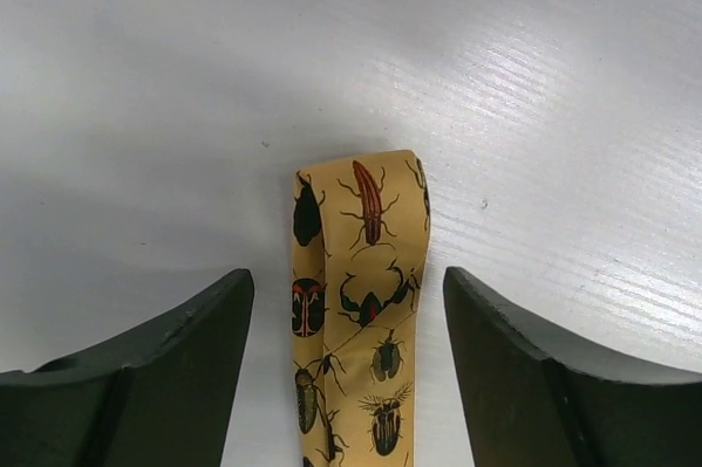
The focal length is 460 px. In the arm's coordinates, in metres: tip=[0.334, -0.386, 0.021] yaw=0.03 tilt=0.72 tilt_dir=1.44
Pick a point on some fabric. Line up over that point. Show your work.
Fabric: at (362, 220)
Spot straight below the gripper: (349, 273)
Gap right in the image: about 0.001 m
Gap up in the image: about 0.021 m
Image right, in the arm's axes = (cos(yaw), sin(yaw)) = (cos(0.03), sin(0.03)) = (1.000, 0.030)
Image up, in the arm's axes = (-sin(yaw), cos(yaw)) = (-0.030, 1.000)
Move = gap right * image right + gap up * image up = 0.001 * (1.000, 0.030) + 0.021 * (-0.030, 1.000) = (0.000, 0.021) m
Goal = tip + move = (0.334, -0.386) + (0.000, 0.021) = (0.334, -0.365) m
Length of the move = sqrt(0.000^2 + 0.021^2) = 0.021 m
Lined up before the move (within 0.02 m)? 0.021 >= 0.02, so no
